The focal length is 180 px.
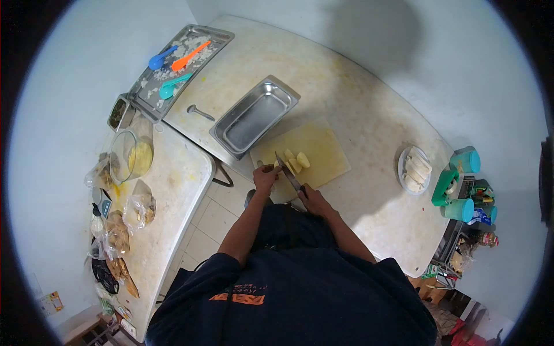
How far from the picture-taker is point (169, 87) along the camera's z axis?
0.68 m

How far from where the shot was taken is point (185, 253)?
1.39m

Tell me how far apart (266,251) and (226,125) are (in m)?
0.51

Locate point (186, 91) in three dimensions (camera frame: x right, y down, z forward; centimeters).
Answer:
(-46.3, -43.5, 70.3)

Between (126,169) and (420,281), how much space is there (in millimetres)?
2604

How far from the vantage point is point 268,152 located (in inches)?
26.31

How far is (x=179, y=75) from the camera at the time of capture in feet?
2.27

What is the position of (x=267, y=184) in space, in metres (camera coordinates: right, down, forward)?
(-0.041, 0.013, 0.553)

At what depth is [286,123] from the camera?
667mm

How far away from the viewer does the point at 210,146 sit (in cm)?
68.3

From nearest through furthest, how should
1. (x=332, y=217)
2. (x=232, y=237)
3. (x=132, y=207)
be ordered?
(x=232, y=237) → (x=332, y=217) → (x=132, y=207)

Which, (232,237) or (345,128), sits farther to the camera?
(345,128)

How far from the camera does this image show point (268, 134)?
2.172 ft

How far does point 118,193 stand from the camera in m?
0.71

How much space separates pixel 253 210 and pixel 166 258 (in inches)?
23.32

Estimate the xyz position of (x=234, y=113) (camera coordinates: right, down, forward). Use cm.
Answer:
(-18.5, -27.1, 66.4)

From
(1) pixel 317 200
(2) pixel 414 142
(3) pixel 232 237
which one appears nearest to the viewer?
(3) pixel 232 237

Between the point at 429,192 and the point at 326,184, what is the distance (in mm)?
587

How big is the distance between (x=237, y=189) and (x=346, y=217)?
0.99m

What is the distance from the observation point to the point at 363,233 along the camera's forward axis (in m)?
0.66

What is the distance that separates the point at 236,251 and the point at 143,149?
0.67 meters

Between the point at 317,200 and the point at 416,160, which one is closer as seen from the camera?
the point at 317,200
